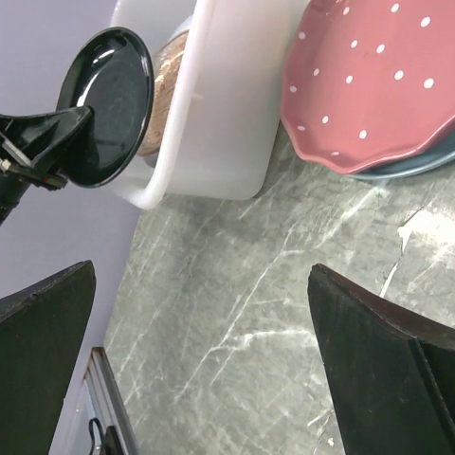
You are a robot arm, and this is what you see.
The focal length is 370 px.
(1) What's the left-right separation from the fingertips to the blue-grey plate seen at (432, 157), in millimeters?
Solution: right: 140
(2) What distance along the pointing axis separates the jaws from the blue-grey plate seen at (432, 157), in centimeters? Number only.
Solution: 9.7
